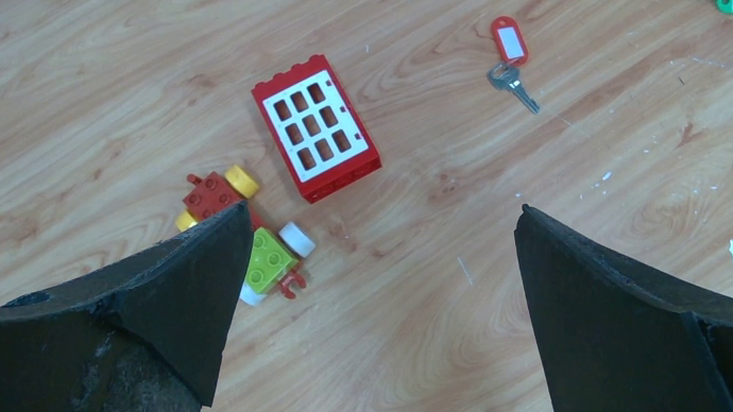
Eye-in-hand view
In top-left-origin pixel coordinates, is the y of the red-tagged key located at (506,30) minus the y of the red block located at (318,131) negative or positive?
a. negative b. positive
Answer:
a
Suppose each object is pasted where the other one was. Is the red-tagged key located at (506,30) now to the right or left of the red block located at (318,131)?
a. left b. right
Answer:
a
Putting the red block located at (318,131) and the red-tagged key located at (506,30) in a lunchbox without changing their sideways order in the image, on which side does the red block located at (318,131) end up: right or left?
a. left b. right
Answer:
a
